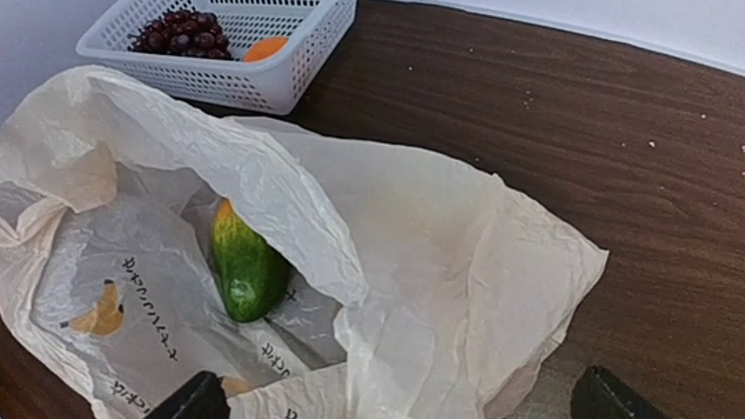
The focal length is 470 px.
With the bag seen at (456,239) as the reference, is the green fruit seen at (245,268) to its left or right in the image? Left
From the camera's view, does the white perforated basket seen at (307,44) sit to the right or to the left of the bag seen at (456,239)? Left
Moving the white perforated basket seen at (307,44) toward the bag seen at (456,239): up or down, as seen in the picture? Down
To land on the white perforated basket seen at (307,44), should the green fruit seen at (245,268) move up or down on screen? Up
